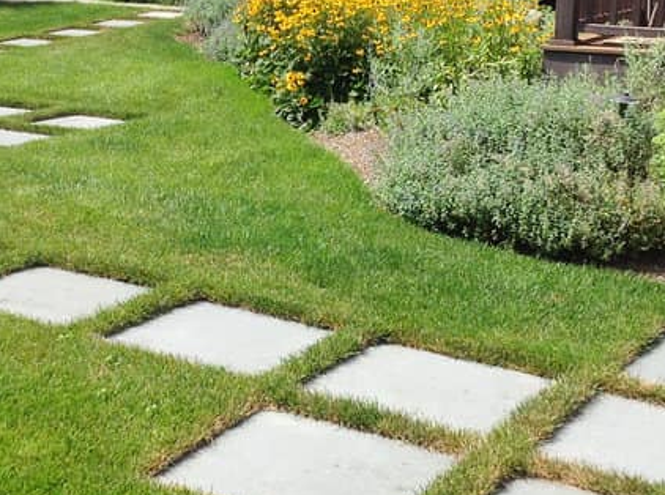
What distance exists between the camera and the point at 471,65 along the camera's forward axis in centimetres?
649

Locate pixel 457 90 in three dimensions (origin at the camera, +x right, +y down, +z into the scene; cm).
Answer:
(66, -83, 628)

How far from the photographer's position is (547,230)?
4.61m

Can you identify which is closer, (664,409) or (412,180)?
(664,409)

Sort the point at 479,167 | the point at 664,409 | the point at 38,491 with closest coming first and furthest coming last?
the point at 38,491 → the point at 664,409 → the point at 479,167

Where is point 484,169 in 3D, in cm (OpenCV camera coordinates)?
(62, -32, 489)

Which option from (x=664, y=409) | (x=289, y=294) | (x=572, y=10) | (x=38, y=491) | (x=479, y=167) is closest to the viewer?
(x=38, y=491)

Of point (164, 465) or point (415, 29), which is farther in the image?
point (415, 29)

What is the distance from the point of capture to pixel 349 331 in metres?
3.74

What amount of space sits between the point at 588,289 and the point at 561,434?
3.95 feet

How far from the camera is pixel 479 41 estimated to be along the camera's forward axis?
651 cm

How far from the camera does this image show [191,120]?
6.83 meters

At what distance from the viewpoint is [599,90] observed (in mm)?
5337

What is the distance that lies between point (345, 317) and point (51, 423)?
1.13 meters

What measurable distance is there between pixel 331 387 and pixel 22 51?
268 inches

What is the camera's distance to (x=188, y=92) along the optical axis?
770 cm

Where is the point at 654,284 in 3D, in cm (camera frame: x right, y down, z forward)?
(114, 13, 436)

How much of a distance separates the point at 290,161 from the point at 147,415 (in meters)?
2.99

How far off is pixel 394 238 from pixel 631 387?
149 centimetres

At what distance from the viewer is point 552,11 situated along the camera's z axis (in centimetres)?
705

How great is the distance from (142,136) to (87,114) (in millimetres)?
841

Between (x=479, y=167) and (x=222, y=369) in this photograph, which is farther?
(x=479, y=167)

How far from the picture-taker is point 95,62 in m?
8.81
